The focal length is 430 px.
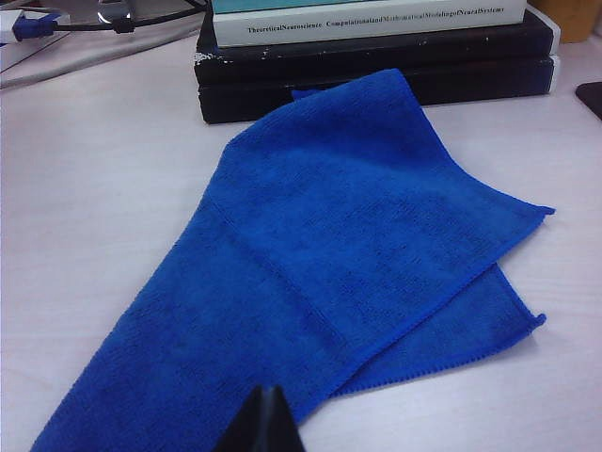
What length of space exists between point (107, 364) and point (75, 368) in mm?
26

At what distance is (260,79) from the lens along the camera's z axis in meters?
0.345

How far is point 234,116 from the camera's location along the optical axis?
35.6 centimetres

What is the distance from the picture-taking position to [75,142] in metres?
0.356

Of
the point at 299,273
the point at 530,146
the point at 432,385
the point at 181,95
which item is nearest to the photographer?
the point at 432,385

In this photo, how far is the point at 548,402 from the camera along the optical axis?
0.606 feet

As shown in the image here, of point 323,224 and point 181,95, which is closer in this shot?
point 323,224

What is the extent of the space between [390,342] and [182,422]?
3.94 inches

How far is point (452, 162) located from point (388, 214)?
0.211 ft

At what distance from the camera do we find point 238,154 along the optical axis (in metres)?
0.285

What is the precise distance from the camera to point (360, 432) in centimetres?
18.2

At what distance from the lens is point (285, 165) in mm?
281

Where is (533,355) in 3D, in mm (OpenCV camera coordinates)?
(106, 61, 200)

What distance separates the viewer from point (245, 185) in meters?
0.275

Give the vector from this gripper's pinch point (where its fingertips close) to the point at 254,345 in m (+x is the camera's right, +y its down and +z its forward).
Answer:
(-0.016, 0.021, 0.113)

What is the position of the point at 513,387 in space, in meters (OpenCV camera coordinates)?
(0.092, 0.072, 0.191)

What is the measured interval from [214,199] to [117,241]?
0.067m

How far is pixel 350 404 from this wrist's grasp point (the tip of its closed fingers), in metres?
0.107

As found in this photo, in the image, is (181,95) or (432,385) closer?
(432,385)

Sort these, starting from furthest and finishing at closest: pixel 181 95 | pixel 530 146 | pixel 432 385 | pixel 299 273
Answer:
1. pixel 181 95
2. pixel 530 146
3. pixel 299 273
4. pixel 432 385

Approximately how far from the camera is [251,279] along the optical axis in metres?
0.234

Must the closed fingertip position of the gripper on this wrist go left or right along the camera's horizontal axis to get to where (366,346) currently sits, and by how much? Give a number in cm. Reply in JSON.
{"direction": "right", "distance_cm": 3.8}

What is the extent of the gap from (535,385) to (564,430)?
0.020m

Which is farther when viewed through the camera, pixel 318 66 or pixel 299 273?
pixel 318 66

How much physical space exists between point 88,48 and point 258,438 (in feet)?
1.764

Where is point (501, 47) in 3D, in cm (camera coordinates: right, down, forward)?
(15.4, -14.0, 33.9)

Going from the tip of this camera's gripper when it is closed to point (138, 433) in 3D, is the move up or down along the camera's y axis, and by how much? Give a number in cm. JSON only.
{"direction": "down", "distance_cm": 5.1}
